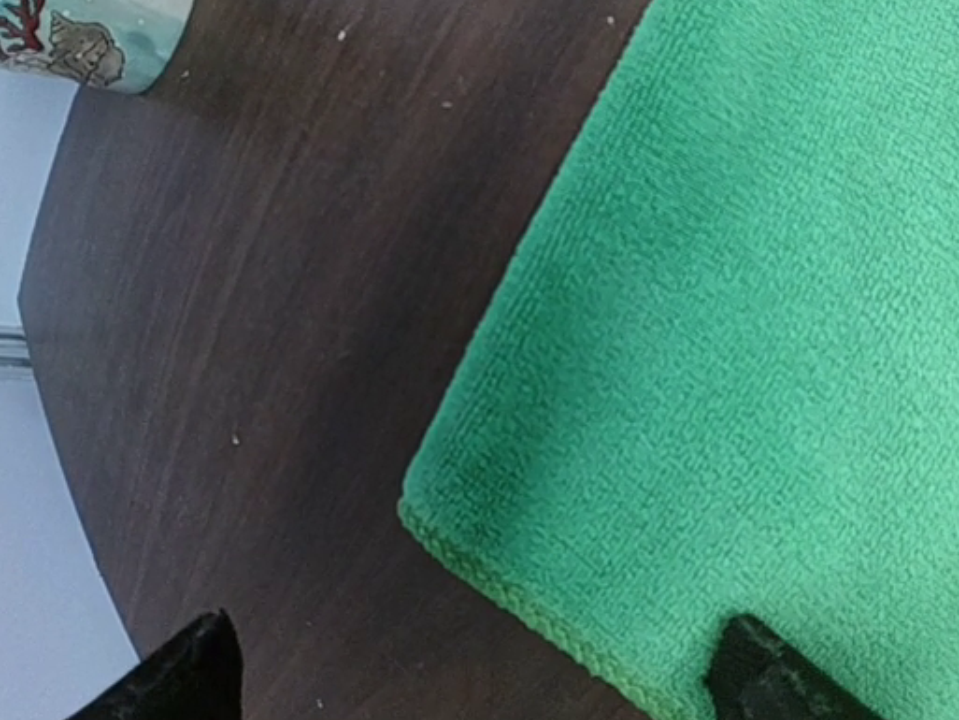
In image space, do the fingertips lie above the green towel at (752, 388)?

No.

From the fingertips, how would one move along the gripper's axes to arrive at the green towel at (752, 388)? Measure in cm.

4.5 centimetres to the right, 3.9 centimetres up and 2.1 centimetres forward.

